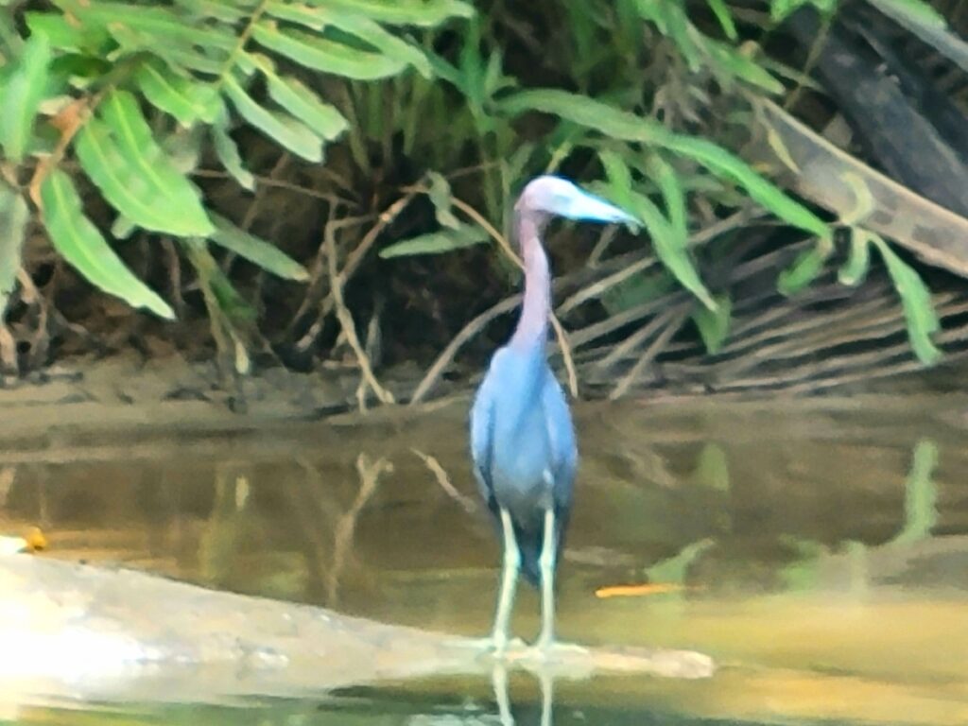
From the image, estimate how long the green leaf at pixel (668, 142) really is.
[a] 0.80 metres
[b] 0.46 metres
b
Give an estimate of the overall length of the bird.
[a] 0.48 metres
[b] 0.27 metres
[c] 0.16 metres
a
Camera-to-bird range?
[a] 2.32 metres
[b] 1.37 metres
a
